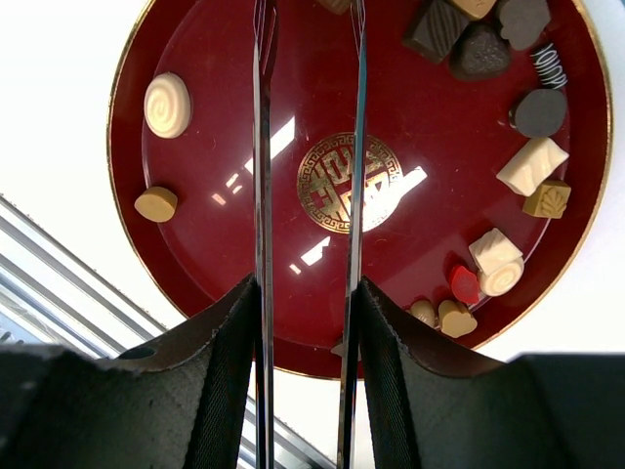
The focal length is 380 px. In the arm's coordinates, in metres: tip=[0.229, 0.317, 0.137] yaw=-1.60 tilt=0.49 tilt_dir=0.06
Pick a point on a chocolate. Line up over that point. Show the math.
Chocolate: at (480, 56)
Going straight down, the gripper lands at: (318, 194)
Error right in the image ≈ 0.088 m
Error up in the image ≈ 0.086 m
Image right, in the arm's axes = (cos(yaw), sin(yaw)) = (cos(-1.60), sin(-1.60)) = (-0.029, -1.000)
Image up, in the arm's axes = (-sin(yaw), cos(yaw)) = (1.000, -0.029)
Move = error right · image right + error up · image up = 0.088 · (-0.029, -1.000) + 0.086 · (1.000, -0.029) = (0.083, -0.090) m
Target = tip + move = (0.229, 0.317) + (0.083, -0.090) = (0.312, 0.227) m
Length of the move = √(0.083² + (-0.090)²) = 0.122 m
Lined up before moving (within 0.02 m)? 0.122 ≥ 0.02, so no
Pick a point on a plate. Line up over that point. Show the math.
Plate: at (441, 136)
Going straight down, the gripper lands at: (318, 194)
Error right in the image ≈ 0.078 m
Error up in the image ≈ 0.040 m
Image right, in the arm's axes = (cos(yaw), sin(yaw)) = (cos(-1.60), sin(-1.60)) = (-0.029, -1.000)
Image up, in the arm's axes = (-sin(yaw), cos(yaw)) = (1.000, -0.029)
Move = error right · image right + error up · image up = 0.078 · (-0.029, -1.000) + 0.040 · (1.000, -0.029) = (0.038, -0.079) m
Target = tip + move = (0.229, 0.317) + (0.038, -0.079) = (0.267, 0.238) m
Length of the move = √(0.038² + (-0.079)²) = 0.088 m
Lined up before moving (within 0.02 m)? 0.088 ≥ 0.02, so no
